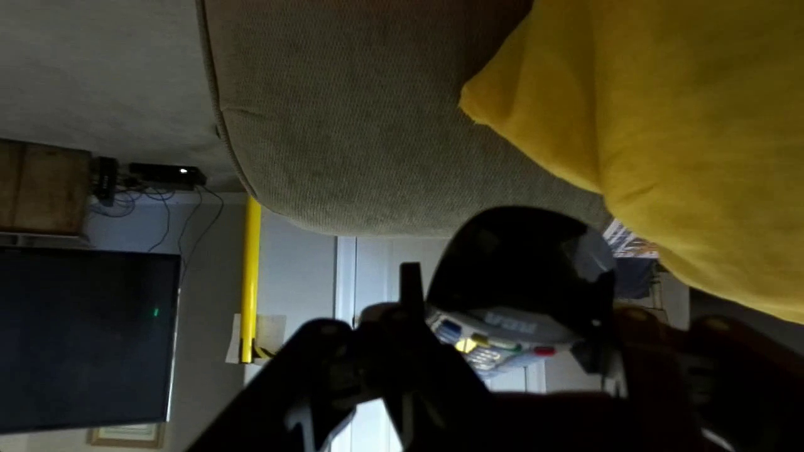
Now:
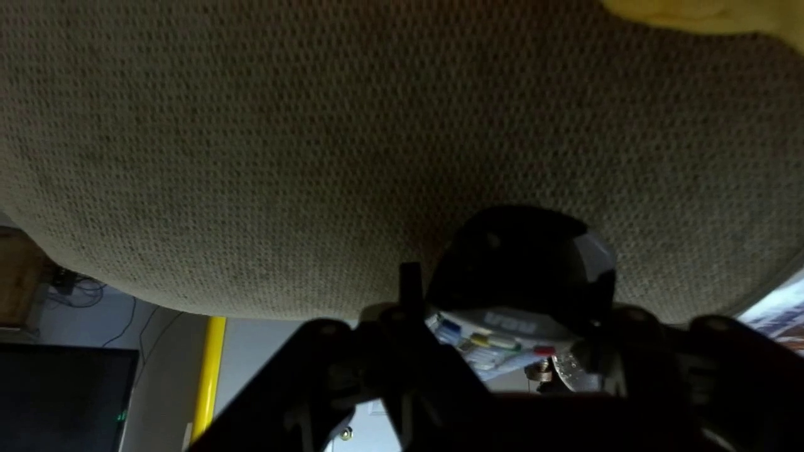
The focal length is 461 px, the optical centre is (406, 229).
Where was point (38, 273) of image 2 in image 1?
[84, 188]
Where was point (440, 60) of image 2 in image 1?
[463, 142]
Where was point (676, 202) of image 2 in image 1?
[556, 189]
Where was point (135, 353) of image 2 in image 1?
[177, 257]
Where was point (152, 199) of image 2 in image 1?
[337, 185]
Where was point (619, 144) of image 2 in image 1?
[531, 170]
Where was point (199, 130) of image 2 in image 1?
[365, 162]
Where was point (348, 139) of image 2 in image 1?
[426, 166]
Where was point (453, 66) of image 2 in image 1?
[468, 144]
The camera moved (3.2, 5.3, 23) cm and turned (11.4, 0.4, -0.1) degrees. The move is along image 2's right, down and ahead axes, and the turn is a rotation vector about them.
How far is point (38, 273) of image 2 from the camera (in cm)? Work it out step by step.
Match in image 1: (84, 188)
Lens distortion: small
With the camera's turn undone = (84, 188) rotated by (-11.4, -0.4, 0.1) degrees = (79, 279)
Parallax in x = 79 - 38 = 41 px
Pixels from centre = 79 - 406 = -327 px
Depth = (focal length × move right - pixels from centre × move ahead) / parallax = (461 × 3.2 - (-327) × 23) / 41 = (1475.2 - (-7521)) / 41 = 8996.2 / 41 = 219.4 cm
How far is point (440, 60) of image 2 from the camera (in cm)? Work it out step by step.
Match in image 1: (463, 142)
Lens distortion: small
With the camera's turn undone = (463, 142) rotated by (-11.4, -0.4, 0.1) degrees = (459, 235)
Parallax in y = 235 - 60 = 175 px
Pixels from centre = 235 - 229 = 6 px
Depth = (focal length × move down - pixels from centre × move ahead) / parallax = (461 × 5.3 - 6 × 23) / 175 = (2443.3 - 138) / 175 = 2305.3 / 175 = 13.2 cm
